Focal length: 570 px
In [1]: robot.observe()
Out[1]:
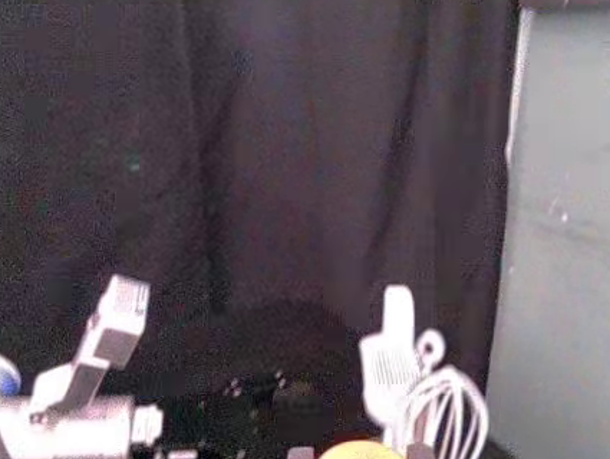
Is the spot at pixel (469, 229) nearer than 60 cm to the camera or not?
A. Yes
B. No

B. No

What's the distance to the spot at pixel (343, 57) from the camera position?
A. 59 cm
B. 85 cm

B. 85 cm

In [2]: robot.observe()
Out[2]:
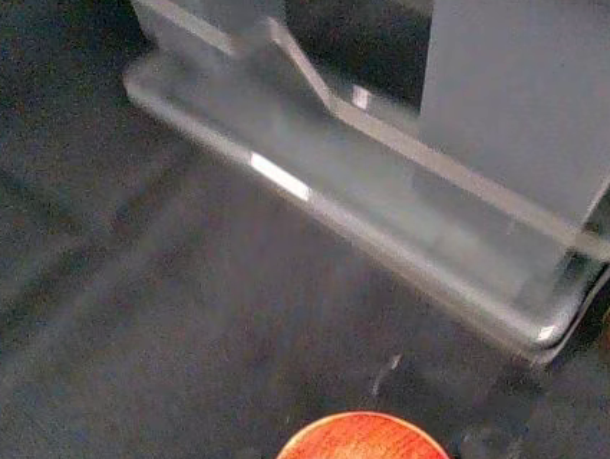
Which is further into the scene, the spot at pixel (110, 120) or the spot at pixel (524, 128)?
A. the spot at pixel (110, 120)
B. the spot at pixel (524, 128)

A. the spot at pixel (110, 120)

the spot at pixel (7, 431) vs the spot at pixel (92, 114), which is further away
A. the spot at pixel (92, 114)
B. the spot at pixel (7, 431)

A. the spot at pixel (92, 114)

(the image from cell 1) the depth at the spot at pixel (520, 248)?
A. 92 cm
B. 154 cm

A. 92 cm

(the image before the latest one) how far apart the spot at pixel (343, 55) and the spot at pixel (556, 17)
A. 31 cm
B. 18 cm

A. 31 cm

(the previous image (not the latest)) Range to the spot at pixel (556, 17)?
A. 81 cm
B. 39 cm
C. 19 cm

A. 81 cm

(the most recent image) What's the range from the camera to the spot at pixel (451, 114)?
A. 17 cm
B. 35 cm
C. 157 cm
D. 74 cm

A. 17 cm

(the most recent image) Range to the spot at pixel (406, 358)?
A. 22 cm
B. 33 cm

A. 22 cm

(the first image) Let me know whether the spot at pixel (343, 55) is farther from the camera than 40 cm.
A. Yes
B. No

A. Yes

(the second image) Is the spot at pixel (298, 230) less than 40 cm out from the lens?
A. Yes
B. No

A. Yes

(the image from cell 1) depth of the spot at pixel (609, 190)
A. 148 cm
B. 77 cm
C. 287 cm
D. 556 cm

B. 77 cm

